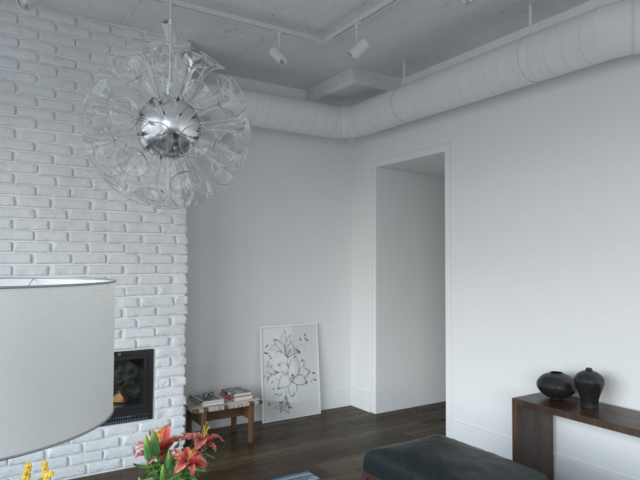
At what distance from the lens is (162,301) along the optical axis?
13.6 feet

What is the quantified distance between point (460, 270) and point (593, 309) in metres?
1.16

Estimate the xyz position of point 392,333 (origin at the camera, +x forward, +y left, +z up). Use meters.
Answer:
(5.60, -0.74, -0.94)

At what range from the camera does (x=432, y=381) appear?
19.3ft

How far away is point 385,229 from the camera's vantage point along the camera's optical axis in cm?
559

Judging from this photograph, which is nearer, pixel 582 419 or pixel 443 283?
pixel 582 419

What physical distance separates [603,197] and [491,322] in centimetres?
126

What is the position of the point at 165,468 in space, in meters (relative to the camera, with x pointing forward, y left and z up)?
(1.76, 0.49, -0.73)

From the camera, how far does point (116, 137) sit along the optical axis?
170cm

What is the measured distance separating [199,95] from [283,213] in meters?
3.72

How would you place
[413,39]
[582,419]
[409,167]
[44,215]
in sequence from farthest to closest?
[409,167]
[413,39]
[44,215]
[582,419]

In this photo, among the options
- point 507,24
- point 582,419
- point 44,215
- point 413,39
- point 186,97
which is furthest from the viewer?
point 413,39

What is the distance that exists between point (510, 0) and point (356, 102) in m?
2.11

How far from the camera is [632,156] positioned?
3.40 meters

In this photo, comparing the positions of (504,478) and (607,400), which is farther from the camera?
(607,400)

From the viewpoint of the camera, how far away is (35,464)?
3672mm

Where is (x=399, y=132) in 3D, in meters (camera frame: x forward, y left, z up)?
(5.25, -0.75, 1.02)

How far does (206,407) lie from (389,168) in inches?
113

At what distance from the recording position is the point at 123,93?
13.3ft

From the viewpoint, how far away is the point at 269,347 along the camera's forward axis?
206 inches

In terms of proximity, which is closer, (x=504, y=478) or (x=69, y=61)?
(x=504, y=478)

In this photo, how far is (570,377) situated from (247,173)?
10.5ft

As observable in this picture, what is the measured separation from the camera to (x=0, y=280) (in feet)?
3.31
